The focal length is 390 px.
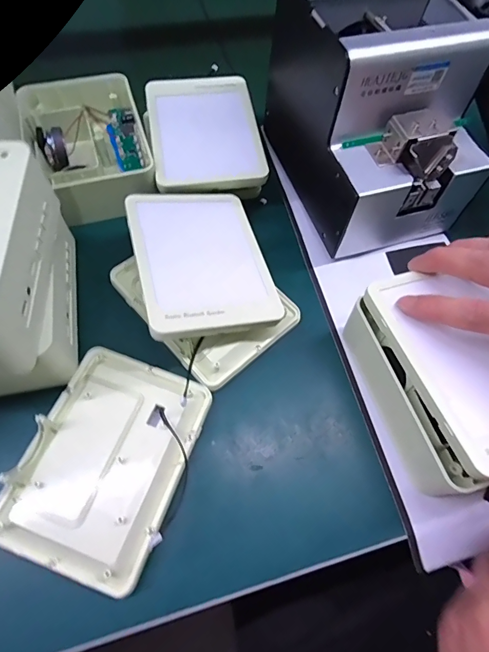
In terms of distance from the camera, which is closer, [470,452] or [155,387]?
[470,452]

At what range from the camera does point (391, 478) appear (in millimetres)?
275

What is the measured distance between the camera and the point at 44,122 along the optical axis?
38.3 cm

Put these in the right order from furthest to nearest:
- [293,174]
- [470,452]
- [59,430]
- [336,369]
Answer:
[293,174], [336,369], [59,430], [470,452]

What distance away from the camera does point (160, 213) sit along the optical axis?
32.5 cm

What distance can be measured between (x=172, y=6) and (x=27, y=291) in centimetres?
67.9

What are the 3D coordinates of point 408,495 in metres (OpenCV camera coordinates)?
(0.112, 0.116, 0.270)

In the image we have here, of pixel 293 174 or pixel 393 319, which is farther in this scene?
pixel 293 174

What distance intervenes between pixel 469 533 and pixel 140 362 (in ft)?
0.83

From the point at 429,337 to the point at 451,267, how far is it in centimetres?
4.8

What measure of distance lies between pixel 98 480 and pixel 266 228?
0.26m

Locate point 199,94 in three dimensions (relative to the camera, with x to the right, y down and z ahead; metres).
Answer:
(-0.044, -0.228, 0.387)

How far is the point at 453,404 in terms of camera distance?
9.09 inches

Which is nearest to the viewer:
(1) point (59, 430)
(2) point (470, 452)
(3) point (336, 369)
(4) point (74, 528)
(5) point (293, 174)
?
(2) point (470, 452)

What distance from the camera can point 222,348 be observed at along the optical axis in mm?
300

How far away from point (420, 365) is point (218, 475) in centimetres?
15.2

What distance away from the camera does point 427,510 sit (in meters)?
0.27

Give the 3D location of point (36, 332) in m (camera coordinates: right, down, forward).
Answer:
(-0.128, 0.004, 0.243)

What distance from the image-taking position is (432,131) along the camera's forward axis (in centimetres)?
29.5

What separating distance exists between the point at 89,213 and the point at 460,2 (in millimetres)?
342

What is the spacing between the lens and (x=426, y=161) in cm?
31.0

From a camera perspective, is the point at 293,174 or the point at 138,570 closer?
the point at 138,570

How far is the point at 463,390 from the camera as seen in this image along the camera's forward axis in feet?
0.78
